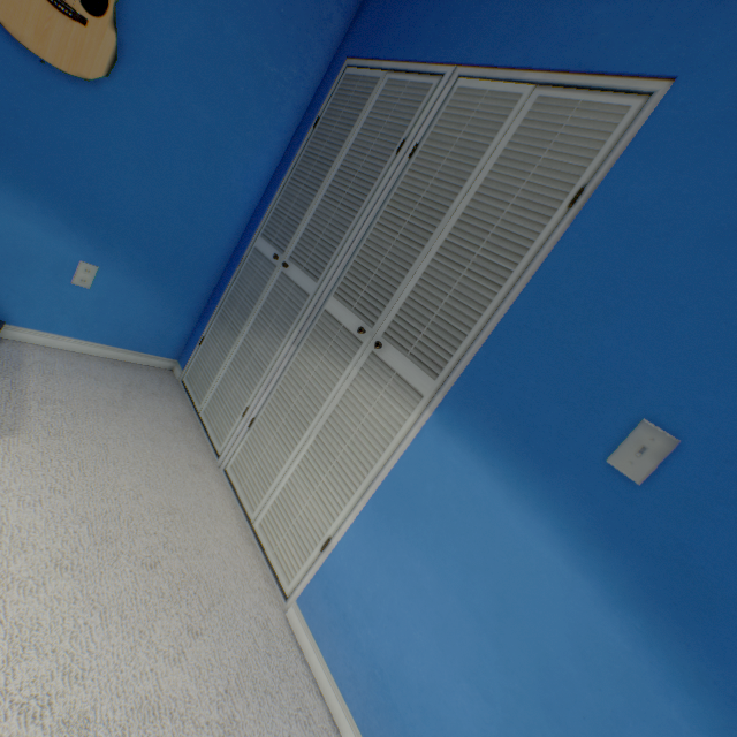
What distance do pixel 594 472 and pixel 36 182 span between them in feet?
7.79

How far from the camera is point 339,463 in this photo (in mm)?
1424

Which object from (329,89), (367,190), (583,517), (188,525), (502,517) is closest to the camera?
(583,517)

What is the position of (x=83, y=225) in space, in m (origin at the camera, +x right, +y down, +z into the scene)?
(-1.38, -0.69, 1.78)

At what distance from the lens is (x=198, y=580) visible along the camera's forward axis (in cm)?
135

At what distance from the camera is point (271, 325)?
189cm

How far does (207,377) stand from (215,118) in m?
1.36

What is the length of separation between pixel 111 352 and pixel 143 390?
13.0 inches

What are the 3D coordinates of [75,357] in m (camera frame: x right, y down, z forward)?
(-1.61, -0.06, 2.02)

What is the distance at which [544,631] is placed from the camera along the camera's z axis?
901mm

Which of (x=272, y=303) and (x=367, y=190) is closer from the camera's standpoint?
(x=367, y=190)

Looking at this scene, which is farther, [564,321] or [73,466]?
[73,466]

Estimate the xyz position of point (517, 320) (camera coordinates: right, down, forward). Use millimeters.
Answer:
(443, -142, 1094)

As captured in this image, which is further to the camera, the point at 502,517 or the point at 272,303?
the point at 272,303

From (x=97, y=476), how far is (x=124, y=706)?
82 cm

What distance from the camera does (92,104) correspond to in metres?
1.57

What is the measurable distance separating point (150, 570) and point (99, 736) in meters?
0.45

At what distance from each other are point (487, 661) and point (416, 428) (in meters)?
0.65

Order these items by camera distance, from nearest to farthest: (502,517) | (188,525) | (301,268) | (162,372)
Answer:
(502,517) → (188,525) → (301,268) → (162,372)

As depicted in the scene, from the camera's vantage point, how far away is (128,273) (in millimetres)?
2004

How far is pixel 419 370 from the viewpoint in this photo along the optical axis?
50.4 inches

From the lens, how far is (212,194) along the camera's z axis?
2027 mm

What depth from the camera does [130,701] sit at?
3.18ft
